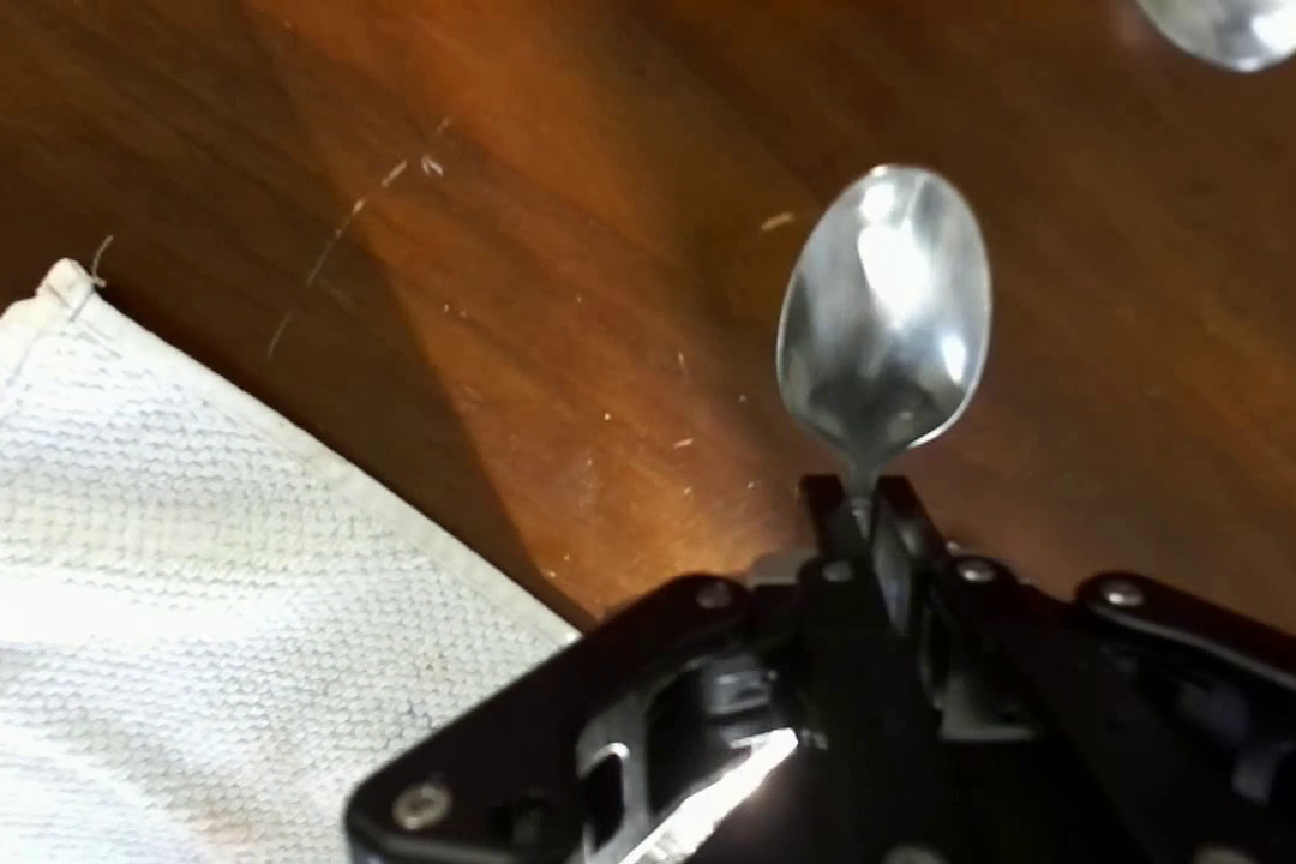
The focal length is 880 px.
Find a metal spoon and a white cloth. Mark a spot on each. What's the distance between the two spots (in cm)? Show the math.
Metal spoon: at (888, 301), depth ≈ 14.7 cm
White cloth: at (216, 625), depth ≈ 24.2 cm
Offset in the image plane ≈ 18.0 cm
Depth offset = 24.2 − 14.7 = 9.5 cm
Straight-line distance = √(offset in the image plane² + depth offset²) = √(18.0² + 9.5²) = 20.4 cm
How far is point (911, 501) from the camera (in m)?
0.155
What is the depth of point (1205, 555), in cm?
22.9
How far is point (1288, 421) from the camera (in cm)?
21.1
